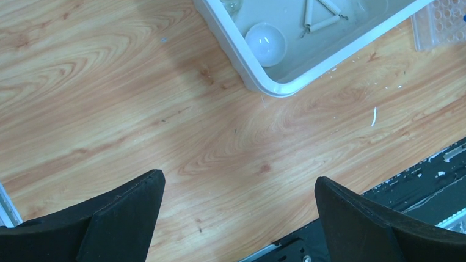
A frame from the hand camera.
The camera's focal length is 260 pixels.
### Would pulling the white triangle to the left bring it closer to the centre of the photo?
Yes.

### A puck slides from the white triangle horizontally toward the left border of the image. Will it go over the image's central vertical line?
Yes.

